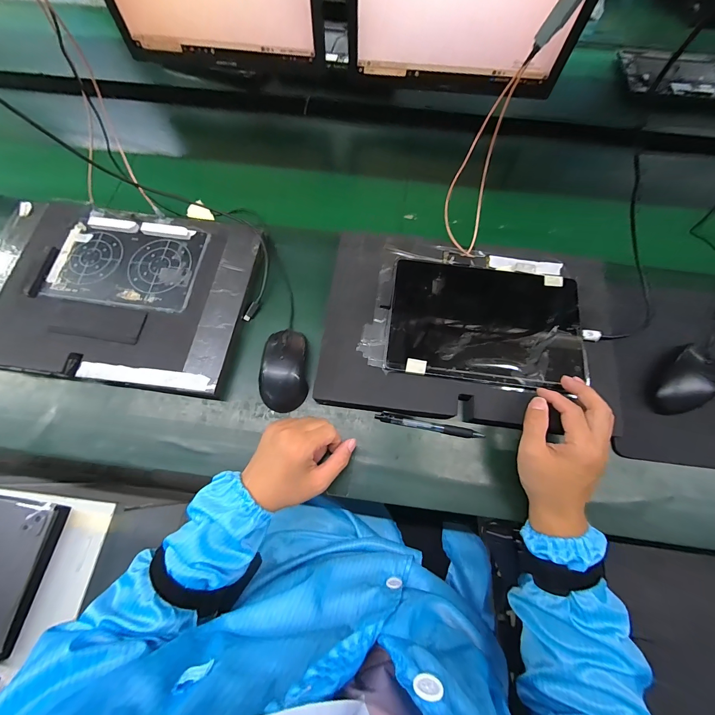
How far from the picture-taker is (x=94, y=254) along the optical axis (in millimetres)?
460

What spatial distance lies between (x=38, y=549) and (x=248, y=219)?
0.56 metres

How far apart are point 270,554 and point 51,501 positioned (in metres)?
0.33

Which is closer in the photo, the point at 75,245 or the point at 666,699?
the point at 75,245

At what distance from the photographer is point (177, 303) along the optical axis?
43.8cm

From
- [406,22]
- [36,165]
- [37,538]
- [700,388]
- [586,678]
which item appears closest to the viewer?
[586,678]

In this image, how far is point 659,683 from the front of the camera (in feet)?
1.94

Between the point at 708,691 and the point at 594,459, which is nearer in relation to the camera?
the point at 594,459

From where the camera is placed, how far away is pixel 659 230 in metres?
0.46

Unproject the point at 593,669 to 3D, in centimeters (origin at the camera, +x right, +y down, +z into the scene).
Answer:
(22.5, 29.7, 30.3)

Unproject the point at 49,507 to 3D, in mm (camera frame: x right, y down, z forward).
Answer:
(-443, 216, 458)

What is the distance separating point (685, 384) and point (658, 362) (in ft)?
0.13

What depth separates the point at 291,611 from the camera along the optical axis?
335mm

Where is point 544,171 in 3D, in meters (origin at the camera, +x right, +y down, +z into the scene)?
(0.372, -0.370, 0.635)

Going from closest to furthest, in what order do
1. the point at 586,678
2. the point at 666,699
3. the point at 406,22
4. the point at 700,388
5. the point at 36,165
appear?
the point at 586,678, the point at 700,388, the point at 406,22, the point at 666,699, the point at 36,165

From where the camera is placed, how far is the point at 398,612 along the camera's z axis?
0.33m

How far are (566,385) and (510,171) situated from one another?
0.53 meters

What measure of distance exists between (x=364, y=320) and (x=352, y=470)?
0.645 feet

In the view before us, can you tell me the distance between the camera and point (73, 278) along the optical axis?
0.45m

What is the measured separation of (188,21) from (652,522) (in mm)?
1022

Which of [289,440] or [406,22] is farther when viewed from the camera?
[406,22]

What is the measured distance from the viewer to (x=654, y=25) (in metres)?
0.80

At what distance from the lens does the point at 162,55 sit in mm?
585
